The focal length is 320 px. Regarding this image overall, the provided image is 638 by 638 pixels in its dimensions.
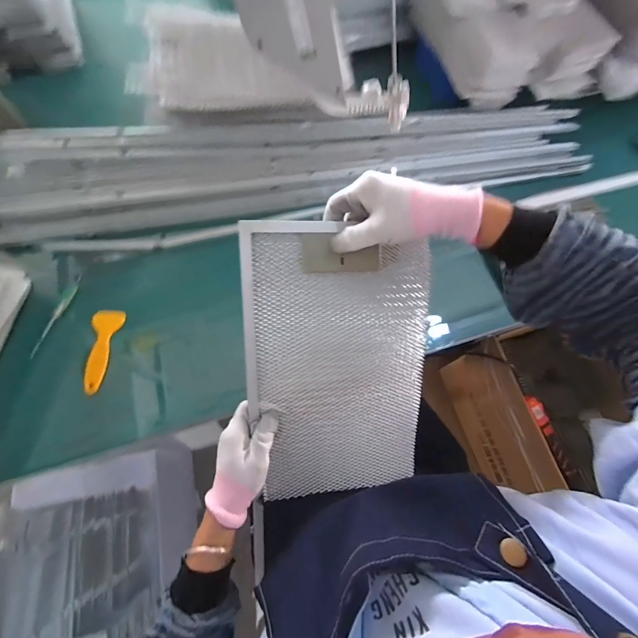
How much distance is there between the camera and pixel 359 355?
1.252 feet

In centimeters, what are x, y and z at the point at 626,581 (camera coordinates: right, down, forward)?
(16.5, 14.1, 17.3)

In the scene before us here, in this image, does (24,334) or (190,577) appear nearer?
(190,577)

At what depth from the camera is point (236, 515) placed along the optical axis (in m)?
0.36

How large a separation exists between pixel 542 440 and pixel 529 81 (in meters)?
0.74

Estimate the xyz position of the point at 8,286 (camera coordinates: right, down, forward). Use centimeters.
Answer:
(-47.6, -5.0, 49.5)

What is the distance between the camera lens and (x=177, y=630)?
0.32 m

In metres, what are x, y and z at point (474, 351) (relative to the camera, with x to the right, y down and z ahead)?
(0.400, 0.084, 0.831)

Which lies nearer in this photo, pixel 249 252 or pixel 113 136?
pixel 249 252

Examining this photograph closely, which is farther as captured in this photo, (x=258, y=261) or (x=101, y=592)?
(x=101, y=592)

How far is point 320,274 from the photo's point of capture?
0.35 m

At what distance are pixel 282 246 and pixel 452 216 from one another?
0.16m

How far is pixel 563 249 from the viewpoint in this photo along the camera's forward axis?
0.882ft

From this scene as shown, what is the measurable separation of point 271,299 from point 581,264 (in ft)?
0.93

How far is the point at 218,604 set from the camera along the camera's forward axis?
346mm

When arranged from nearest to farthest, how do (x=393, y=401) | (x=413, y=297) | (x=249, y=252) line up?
(x=249, y=252), (x=413, y=297), (x=393, y=401)

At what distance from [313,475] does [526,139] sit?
0.78m

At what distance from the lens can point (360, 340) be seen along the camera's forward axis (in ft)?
1.23

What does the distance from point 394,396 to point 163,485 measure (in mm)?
850

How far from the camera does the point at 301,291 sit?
0.35 m

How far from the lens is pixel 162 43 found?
0.58m

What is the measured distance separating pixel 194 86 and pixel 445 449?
2.475ft

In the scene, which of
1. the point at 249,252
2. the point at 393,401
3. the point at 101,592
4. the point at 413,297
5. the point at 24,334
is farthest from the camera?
the point at 101,592
